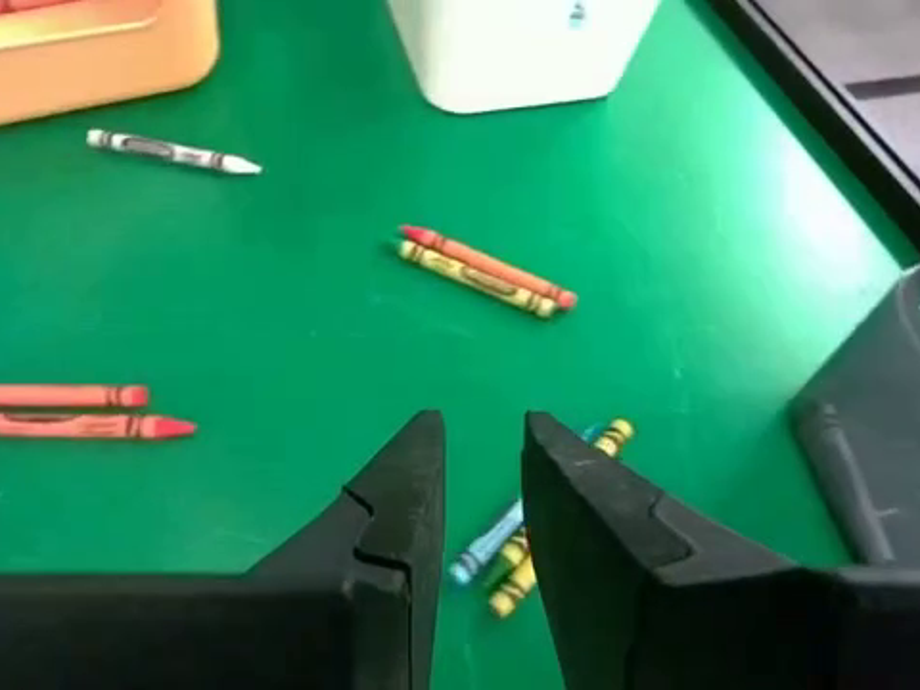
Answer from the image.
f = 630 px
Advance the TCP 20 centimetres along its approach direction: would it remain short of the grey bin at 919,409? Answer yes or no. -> No
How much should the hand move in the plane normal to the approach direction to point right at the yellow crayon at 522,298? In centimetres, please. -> 3.0 centimetres right, 2.9 centimetres down
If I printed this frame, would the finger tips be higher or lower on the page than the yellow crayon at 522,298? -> Lower
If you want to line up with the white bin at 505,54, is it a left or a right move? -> Right
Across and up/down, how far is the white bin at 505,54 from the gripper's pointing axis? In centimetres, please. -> 2.6 centimetres right, 8.1 centimetres up
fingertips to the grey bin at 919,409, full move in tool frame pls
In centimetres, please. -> 15.1 centimetres right, 3.9 centimetres down, 8.9 centimetres forward
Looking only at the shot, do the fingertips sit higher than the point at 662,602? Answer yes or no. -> Yes
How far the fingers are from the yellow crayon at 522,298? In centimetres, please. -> 18.7 centimetres
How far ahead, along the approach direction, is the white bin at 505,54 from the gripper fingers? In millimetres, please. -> 266 millimetres
